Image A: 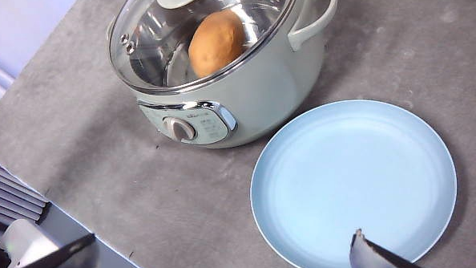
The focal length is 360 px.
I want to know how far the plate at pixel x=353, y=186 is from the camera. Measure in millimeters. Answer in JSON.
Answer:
{"answer_mm": 384}
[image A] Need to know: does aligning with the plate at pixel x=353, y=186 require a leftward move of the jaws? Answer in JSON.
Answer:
{"answer": false}
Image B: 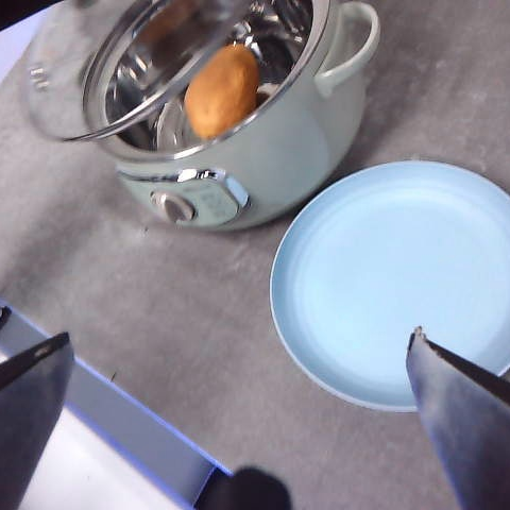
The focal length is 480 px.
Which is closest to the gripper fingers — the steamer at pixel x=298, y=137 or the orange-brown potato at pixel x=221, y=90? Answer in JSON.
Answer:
{"answer": "steamer"}
